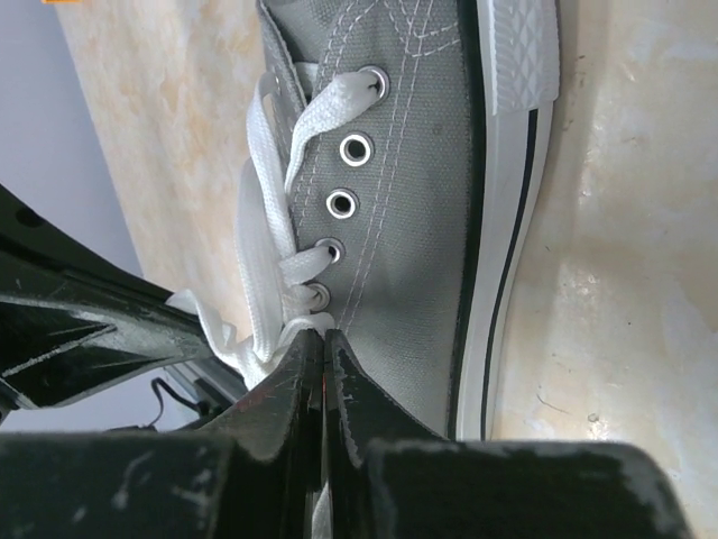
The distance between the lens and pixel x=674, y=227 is 0.117 m.
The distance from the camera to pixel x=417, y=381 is 0.157 m.
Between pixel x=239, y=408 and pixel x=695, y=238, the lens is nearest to pixel x=239, y=408.
